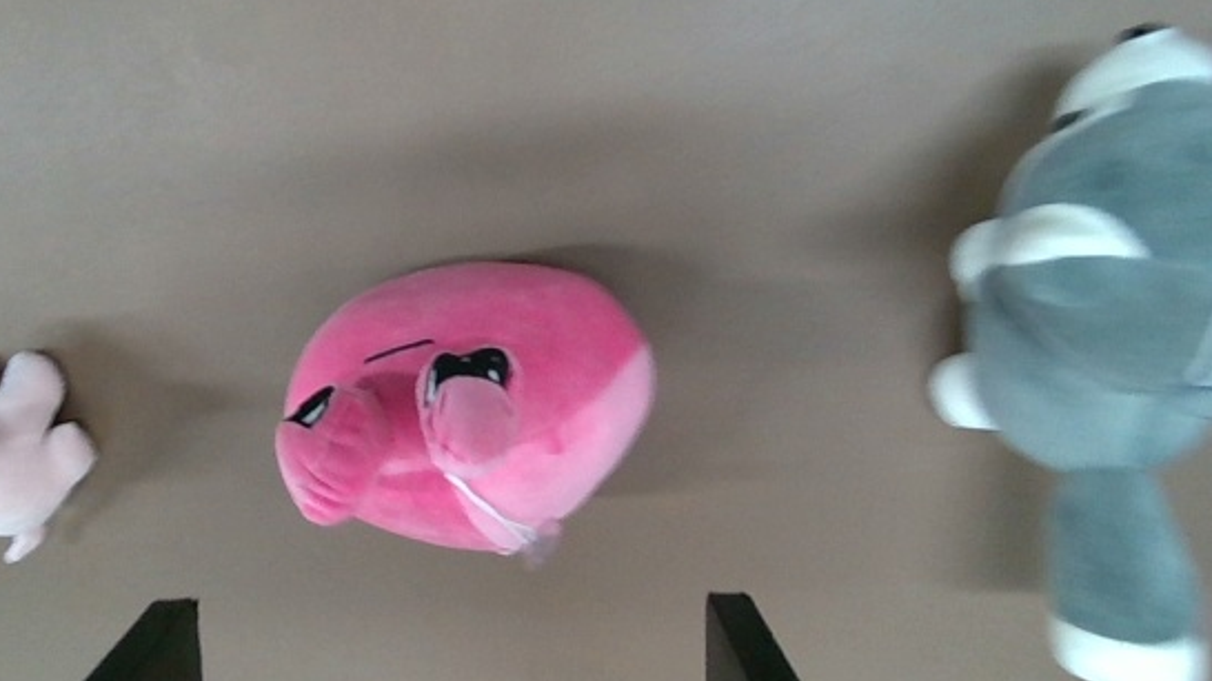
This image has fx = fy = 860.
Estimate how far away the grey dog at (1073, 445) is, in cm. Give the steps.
Physical size ≈ 25.8 cm
Edge pixels: (1073, 78), (1073, 675)
Size in pixels = 675 - 78 = 597 px
Distance = focal length * physical size / size in pixels = 860 * 25.8 / 597 = 37.2 cm
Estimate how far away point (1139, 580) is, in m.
0.35
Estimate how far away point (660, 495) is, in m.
0.51
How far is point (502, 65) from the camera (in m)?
0.47
